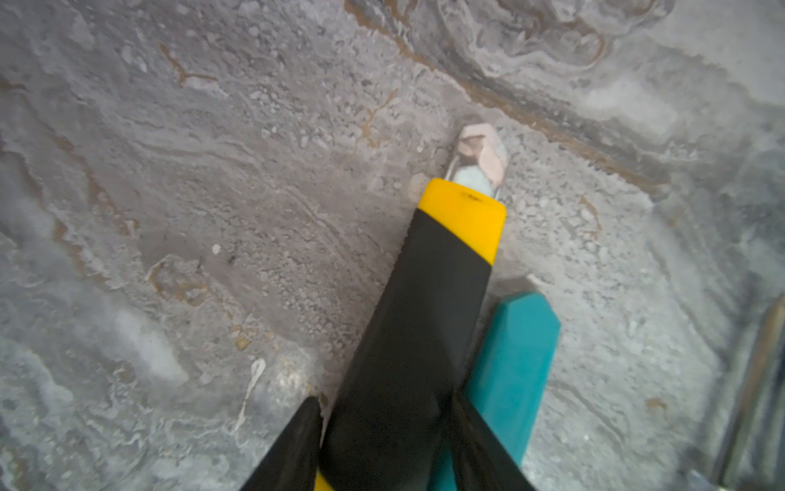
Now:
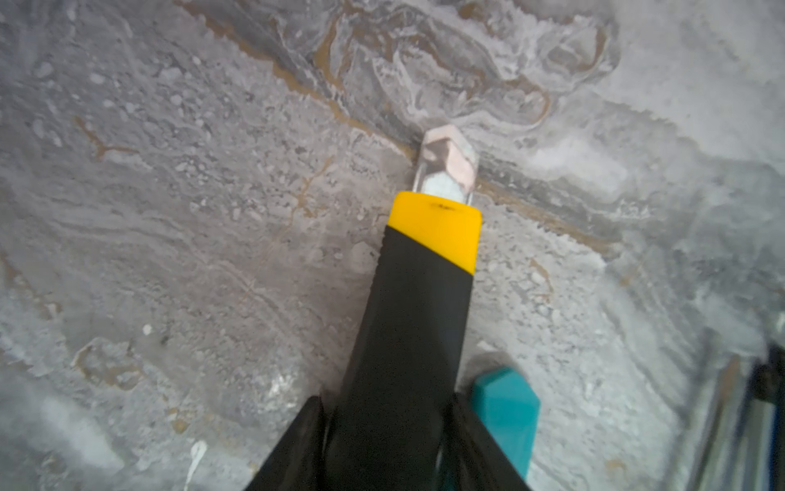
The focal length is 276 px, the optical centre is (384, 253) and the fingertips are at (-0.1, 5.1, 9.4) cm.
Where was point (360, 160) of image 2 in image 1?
[422, 94]
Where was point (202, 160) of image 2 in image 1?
[274, 89]
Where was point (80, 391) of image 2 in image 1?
[151, 305]
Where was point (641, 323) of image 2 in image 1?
[686, 264]
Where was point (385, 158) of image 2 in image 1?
[445, 93]
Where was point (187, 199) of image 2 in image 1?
[259, 126]
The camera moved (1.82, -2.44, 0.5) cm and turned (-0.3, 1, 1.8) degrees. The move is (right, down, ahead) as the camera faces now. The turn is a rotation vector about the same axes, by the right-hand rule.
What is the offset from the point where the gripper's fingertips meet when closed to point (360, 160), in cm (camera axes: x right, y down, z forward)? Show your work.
Match in image 1: (422, 94)
Lens distortion: small
Without the rotation = (422, 94) rotated by (0.3, -1, -1.8) degrees = (412, 91)
Shift in y = 91 - 160 = -69 px
Pixels from centre = 91 - 253 = -162 px
Depth = (focal length · move down - pixels from centre · move ahead) / shift = (276 · (-2.44) - (-162) · 0.5) / (-69) = (-673.44 - (-81)) / (-69) = -592.44 / (-69) = 8.6 cm
Right of the camera ≈ -0.7 cm
Down from the camera ≈ -2.7 cm
Offset = (right, down, depth) - fingertips = (-0.7, -2.7, 8.6) - (-0.1, 5.1, 9.4) = (-0.6, -7.8, -0.8) cm
Between the fingers? no
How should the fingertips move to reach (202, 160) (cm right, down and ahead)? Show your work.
Match in image 1: (274, 89)
Lens distortion: small
Without the rotation = (274, 89) rotated by (0.3, -1, -1.8) degrees = (263, 89)
Shift in y = 89 - 160 = -71 px
Pixels from centre = 89 - 253 = -164 px
Depth = (focal length · move down - pixels from centre · move ahead) / shift = (276 · (-2.44) - (-164) · 0.5) / (-71) = (-673.44 - (-82)) / (-71) = -591.44 / (-71) = 8.3 cm
Right of the camera ≈ -5.5 cm
Down from the camera ≈ -2.6 cm
Offset = (right, down, depth) - fingertips = (-5.5, -2.6, 8.3) - (-0.1, 5.1, 9.4) = (-5.4, -7.7, -1.1) cm
Between the fingers? no
